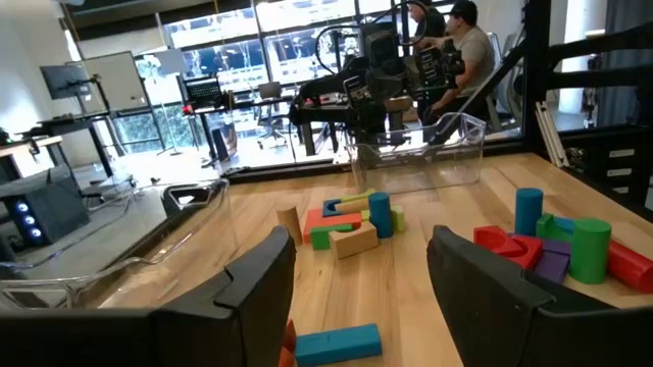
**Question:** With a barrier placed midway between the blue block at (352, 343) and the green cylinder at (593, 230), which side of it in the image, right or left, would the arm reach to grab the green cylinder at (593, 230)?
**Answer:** right

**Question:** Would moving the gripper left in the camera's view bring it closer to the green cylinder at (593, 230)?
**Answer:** no

